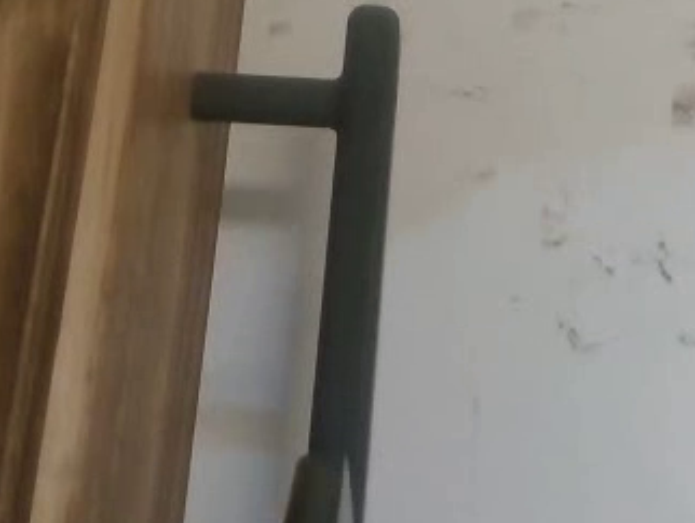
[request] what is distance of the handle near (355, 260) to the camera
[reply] 13.3 in.
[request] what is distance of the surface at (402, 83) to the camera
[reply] 16.8 in.
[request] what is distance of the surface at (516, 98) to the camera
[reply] 16.5 in.
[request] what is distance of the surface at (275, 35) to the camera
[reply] 17.2 in.
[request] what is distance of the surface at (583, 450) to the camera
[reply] 15.1 in.
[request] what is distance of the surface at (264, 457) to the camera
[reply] 15.5 in.
